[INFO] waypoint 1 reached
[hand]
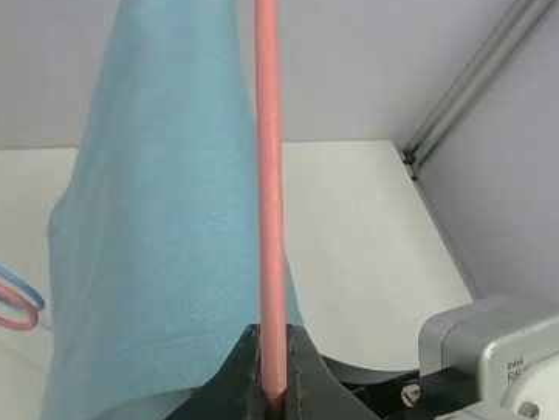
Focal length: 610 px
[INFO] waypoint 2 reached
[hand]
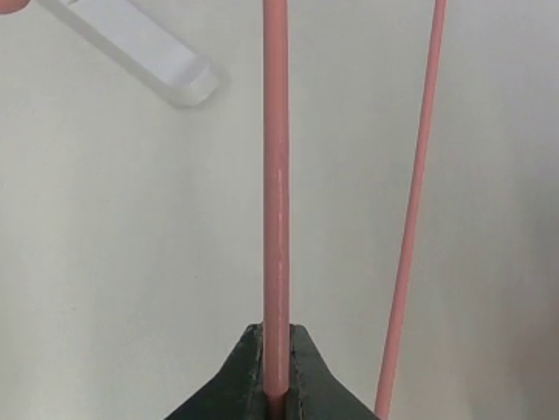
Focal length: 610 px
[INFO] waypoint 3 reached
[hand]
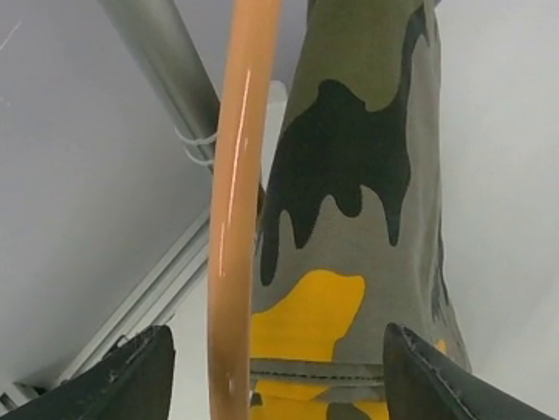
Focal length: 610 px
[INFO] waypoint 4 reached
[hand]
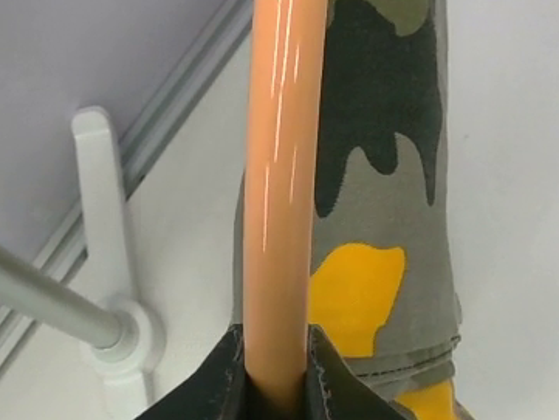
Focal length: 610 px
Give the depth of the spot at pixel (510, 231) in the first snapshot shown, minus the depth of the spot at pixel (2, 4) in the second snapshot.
38.3 cm

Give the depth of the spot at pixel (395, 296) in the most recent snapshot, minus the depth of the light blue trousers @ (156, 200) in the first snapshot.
-3.4 cm

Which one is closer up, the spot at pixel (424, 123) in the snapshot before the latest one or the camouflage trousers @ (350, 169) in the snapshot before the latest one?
the camouflage trousers @ (350, 169) in the snapshot before the latest one

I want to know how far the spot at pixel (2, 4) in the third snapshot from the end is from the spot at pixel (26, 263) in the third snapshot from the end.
16.1 cm

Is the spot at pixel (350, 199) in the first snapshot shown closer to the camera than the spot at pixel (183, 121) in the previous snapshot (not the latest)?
nope

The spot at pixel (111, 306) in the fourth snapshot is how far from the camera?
43.2 cm

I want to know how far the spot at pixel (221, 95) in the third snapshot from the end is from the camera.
40.7 cm

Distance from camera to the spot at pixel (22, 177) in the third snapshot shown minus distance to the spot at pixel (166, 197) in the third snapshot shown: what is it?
-13.6 cm

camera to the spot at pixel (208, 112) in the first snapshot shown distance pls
23.4 cm

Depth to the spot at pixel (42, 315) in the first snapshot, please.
54.2 cm

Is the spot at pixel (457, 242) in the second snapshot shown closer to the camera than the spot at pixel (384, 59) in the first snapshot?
yep

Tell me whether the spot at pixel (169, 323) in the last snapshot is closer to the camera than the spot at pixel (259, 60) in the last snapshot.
nope

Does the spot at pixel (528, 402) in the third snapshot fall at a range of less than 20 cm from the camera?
nope

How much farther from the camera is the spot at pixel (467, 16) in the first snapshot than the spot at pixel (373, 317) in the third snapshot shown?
49.5 cm

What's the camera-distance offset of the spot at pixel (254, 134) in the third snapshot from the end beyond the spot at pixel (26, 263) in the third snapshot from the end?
6.4 cm

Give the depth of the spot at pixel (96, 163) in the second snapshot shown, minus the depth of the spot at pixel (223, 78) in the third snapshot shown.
-12.6 cm

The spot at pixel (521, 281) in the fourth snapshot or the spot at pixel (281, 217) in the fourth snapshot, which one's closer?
the spot at pixel (281, 217) in the fourth snapshot

